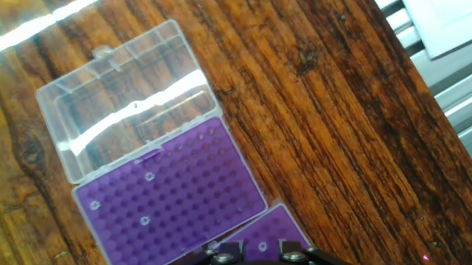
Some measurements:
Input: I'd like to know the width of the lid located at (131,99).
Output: 0.14 m
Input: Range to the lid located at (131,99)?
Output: 0.32 m
